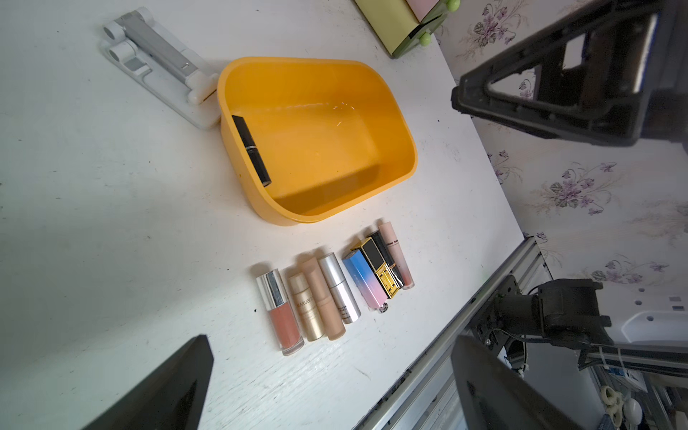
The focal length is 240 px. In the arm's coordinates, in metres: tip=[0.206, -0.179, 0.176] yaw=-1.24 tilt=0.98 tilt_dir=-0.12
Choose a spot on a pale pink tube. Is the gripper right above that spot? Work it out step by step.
Pale pink tube: pixel (388, 233)
Going straight down, the gripper lands at: (242, 328)
Error right in the picture ≈ 0.178 m
Error up in the picture ≈ 0.110 m
Picture right, in the arm's axes = (cos(yaw), sin(yaw)) = (cos(-1.24), sin(-1.24)) = (0.325, -0.946)
Picture up, in the arm's axes = (-sin(yaw), cos(yaw)) = (0.946, 0.325)
Move = error right * picture right + error up * picture up = 0.178 * (0.325, -0.946) + 0.110 * (0.946, 0.325) = (0.162, -0.133) m
New position = tip + move = (0.206, -0.179) + (0.162, -0.133) = (0.368, -0.312) m
Length of the move = sqrt(0.162^2 + (-0.133)^2) = 0.210 m
Lined up (within 0.02 m)? 0.210 >= 0.02, so no
